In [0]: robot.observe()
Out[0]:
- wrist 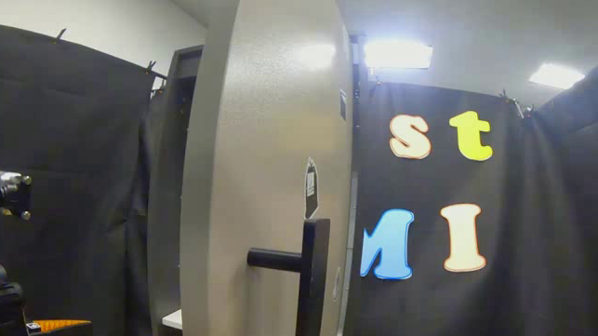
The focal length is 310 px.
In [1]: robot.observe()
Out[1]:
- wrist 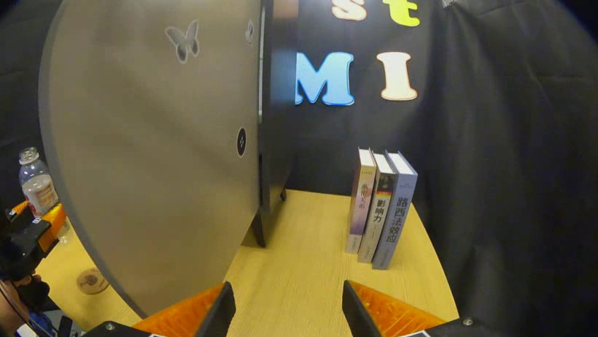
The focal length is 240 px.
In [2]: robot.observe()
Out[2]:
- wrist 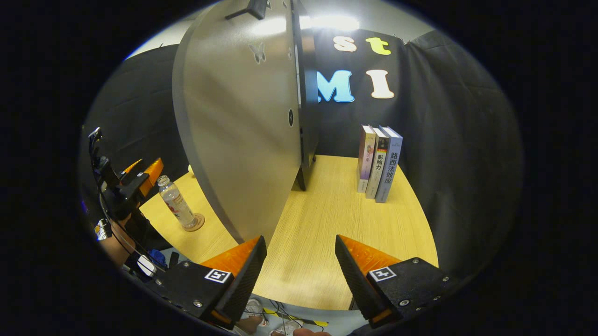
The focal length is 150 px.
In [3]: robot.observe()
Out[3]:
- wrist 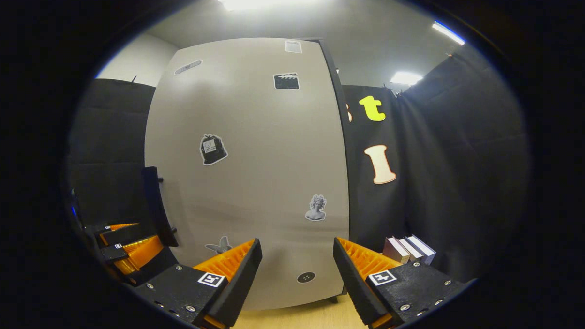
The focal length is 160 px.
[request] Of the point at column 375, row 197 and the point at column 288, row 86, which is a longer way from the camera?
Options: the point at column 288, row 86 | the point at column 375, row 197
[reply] the point at column 375, row 197
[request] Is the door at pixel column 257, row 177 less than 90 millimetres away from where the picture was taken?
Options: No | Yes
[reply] No
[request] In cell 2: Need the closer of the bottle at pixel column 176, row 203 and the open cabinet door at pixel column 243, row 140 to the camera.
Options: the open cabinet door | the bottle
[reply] the open cabinet door
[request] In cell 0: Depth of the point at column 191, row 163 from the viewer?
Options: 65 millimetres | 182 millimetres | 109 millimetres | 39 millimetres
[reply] 109 millimetres
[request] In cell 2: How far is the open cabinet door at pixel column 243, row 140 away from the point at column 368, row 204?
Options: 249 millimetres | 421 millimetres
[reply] 421 millimetres
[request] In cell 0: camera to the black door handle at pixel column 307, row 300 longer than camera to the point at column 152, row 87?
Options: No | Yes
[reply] No
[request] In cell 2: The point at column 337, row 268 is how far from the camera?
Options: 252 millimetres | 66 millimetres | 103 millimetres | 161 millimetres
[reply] 252 millimetres
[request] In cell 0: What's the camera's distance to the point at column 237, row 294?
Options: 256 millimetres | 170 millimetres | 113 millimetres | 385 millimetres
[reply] 113 millimetres
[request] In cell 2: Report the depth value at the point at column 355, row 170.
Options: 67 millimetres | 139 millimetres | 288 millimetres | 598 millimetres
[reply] 598 millimetres
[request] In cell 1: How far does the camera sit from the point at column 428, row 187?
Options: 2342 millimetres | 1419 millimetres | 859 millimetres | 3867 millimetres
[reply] 859 millimetres
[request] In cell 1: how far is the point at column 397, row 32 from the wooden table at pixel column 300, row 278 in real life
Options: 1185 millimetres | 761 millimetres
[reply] 1185 millimetres
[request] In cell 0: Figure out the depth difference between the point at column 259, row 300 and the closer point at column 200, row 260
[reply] 30 millimetres
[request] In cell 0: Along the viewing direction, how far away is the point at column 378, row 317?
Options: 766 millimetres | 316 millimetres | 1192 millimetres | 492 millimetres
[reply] 766 millimetres
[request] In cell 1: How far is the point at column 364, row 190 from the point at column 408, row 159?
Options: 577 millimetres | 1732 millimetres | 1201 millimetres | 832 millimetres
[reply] 577 millimetres
